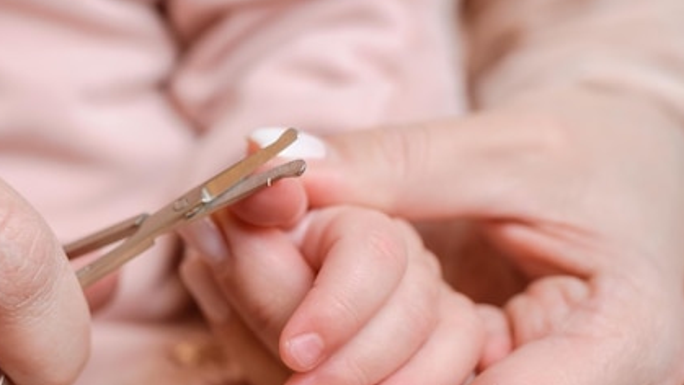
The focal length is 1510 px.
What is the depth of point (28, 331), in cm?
24.3
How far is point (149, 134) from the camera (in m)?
0.336
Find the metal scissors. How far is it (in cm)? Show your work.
Position in the image: (182, 211)
Edges: (77, 269), (296, 136)
Apparent size = sqrt((296 - 77)**2 + (269 - 136)**2) = 256 px
Physical size ~ 4.3 cm
Depth = focal length * physical size / apparent size = 1510 * 4.3 / 256 = 25.4 cm
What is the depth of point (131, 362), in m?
0.327
